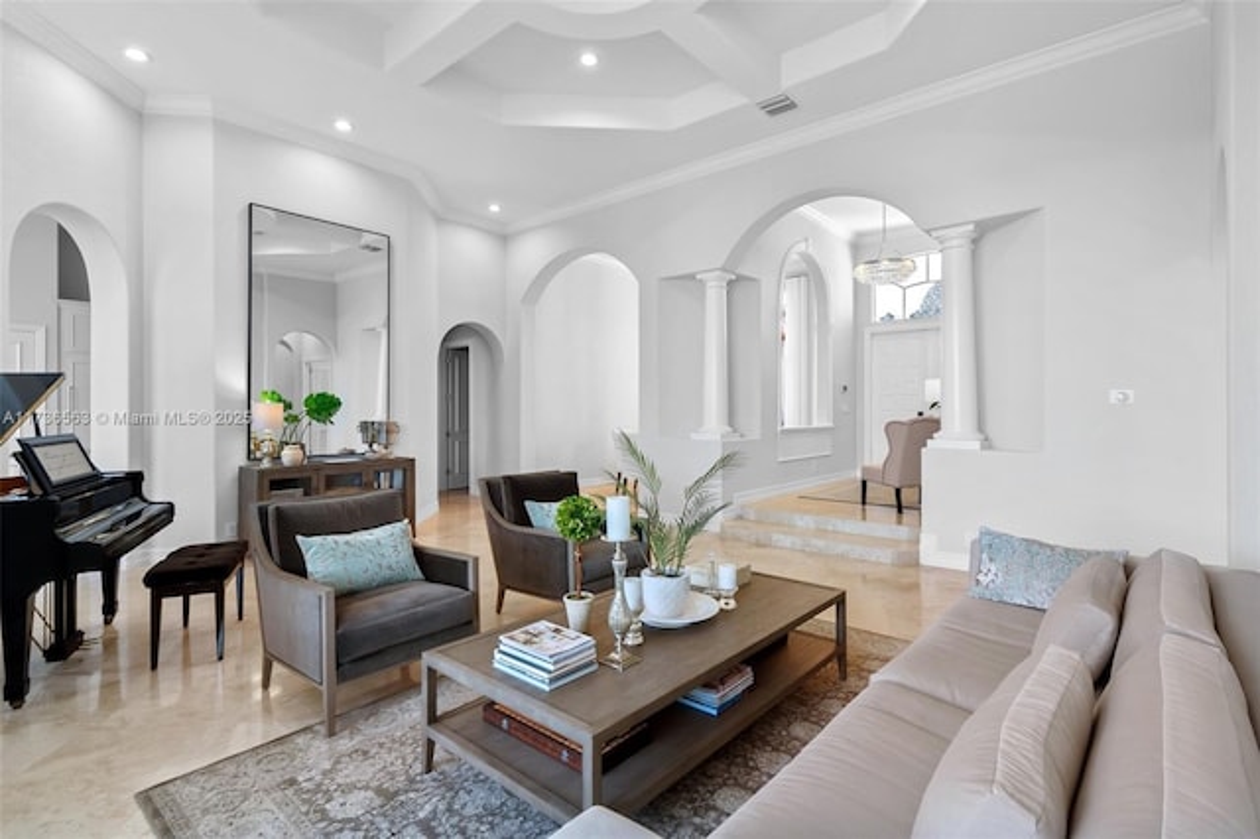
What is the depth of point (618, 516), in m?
2.043
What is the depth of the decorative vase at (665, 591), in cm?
235.5
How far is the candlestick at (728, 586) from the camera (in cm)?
275.2
